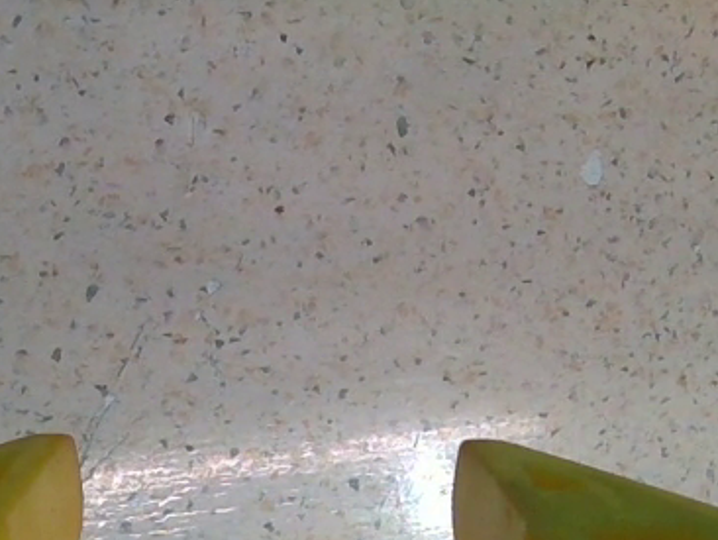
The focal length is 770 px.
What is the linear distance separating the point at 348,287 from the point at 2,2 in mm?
118

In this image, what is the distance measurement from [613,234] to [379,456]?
98mm

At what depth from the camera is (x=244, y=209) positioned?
0.203 metres

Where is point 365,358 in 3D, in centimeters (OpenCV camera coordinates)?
(0.1, 2.5, 22.6)

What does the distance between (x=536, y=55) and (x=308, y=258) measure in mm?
88

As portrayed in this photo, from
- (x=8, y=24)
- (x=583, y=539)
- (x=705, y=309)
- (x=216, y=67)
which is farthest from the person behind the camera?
(x=705, y=309)

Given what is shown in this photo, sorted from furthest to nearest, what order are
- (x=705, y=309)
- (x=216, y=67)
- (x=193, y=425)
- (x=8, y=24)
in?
(x=705, y=309)
(x=193, y=425)
(x=216, y=67)
(x=8, y=24)

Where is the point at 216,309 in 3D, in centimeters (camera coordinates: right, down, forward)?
(-3.9, 1.1, 20.6)

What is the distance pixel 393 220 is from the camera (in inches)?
8.62

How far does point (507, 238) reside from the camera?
233mm

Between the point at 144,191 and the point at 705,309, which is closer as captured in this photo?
the point at 144,191

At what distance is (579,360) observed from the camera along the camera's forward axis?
0.828 feet

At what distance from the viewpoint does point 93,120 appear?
0.183 metres

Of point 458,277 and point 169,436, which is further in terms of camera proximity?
point 458,277

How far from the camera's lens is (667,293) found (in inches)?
10.18

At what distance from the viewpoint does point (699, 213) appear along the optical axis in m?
0.256

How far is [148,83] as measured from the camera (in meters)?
0.186

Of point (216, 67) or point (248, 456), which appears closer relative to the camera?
point (216, 67)

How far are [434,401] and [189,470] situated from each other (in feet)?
0.246

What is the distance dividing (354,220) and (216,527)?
9.6 cm

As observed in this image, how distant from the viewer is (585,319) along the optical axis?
25.0 cm

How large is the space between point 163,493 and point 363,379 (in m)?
0.065

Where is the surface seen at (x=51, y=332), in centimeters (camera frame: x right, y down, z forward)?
(-8.0, 1.7, 19.2)
